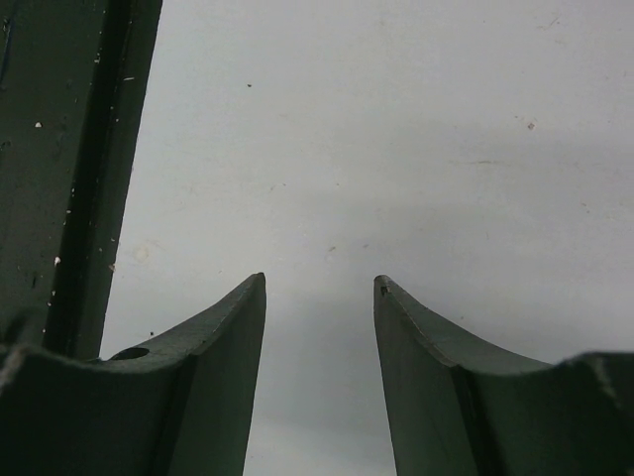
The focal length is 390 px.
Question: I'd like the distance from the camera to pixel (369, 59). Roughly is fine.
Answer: It's roughly 0.25 m from the lens.

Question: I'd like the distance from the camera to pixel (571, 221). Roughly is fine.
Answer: It's roughly 0.23 m from the lens.

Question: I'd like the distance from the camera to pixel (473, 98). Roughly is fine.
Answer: It's roughly 0.24 m from the lens.

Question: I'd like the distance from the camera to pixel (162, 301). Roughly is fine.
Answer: It's roughly 0.24 m from the lens.

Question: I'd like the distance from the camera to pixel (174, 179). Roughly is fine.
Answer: It's roughly 0.25 m from the lens.

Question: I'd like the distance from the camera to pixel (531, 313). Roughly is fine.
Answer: It's roughly 0.23 m from the lens.

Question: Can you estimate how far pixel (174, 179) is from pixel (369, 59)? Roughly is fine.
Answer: Just about 0.15 m.

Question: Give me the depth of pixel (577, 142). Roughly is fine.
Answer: Roughly 0.24 m.

